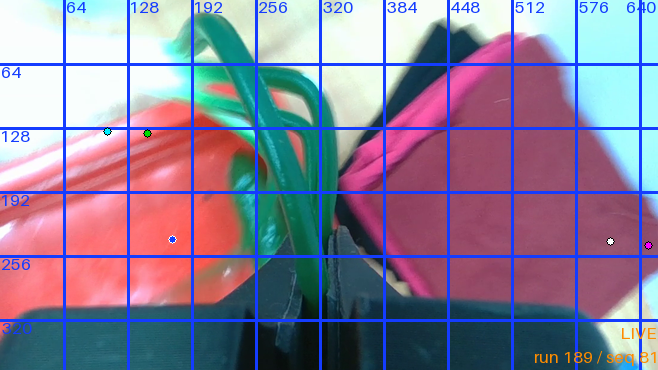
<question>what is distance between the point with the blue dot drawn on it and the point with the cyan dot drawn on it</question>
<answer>Around 10.7 cm, point to point.</answer>
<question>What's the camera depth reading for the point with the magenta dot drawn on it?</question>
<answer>Its depth is about 36.1 cm.</answer>
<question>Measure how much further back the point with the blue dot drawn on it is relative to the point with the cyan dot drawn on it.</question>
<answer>Around 7.9 cm, I think.</answer>
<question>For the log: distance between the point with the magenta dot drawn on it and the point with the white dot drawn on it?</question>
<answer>It comes to 4.4 cm.</answer>
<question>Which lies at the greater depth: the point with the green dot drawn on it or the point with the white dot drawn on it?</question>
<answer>My answer is the point with the white dot drawn on it.</answer>
